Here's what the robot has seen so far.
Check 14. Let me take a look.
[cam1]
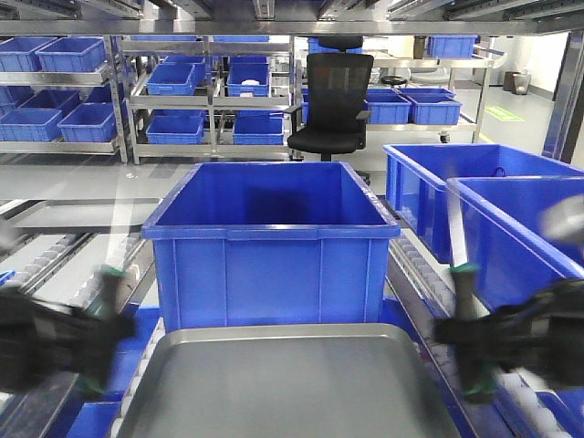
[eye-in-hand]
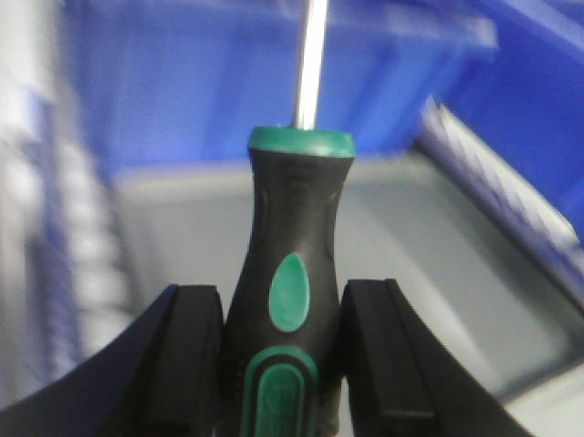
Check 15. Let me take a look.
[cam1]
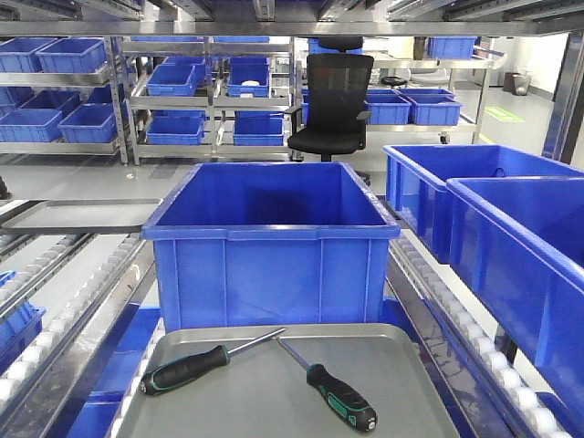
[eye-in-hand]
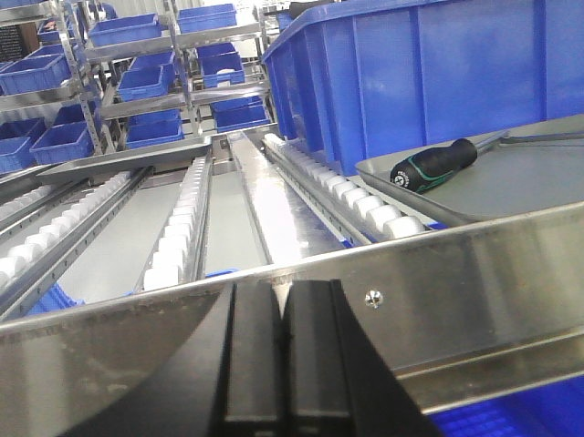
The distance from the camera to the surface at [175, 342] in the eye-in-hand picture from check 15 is 0.20 meters.
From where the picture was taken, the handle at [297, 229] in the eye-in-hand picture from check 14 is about 0.10 meters away.
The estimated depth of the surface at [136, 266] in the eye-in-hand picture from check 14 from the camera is 0.29 meters.
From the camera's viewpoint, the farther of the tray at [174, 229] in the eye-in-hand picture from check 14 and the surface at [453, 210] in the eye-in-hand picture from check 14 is the surface at [453, 210] in the eye-in-hand picture from check 14.
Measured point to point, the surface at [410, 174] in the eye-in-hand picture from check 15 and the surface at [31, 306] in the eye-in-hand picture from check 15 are 0.35 meters apart.
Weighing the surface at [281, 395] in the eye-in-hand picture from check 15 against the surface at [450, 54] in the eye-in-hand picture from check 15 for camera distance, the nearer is the surface at [281, 395] in the eye-in-hand picture from check 15.
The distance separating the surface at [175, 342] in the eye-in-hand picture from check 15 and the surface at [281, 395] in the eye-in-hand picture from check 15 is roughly 0.13 meters.
